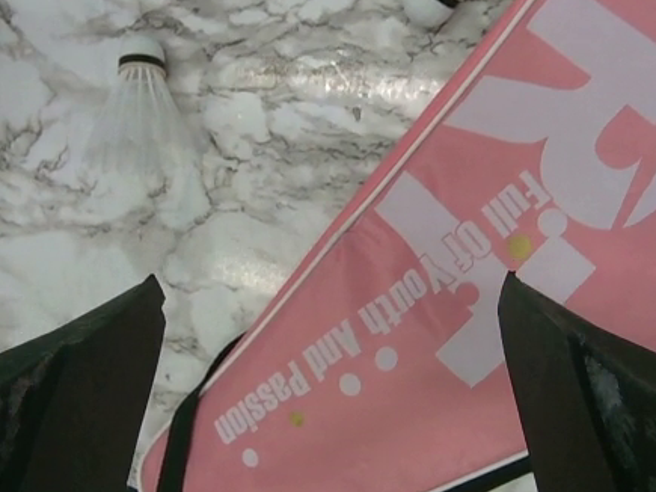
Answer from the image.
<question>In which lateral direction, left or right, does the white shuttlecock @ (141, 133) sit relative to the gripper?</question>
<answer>I'd say left.</answer>
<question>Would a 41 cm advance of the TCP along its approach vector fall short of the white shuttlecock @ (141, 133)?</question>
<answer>no</answer>
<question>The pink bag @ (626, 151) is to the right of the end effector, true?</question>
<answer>yes</answer>
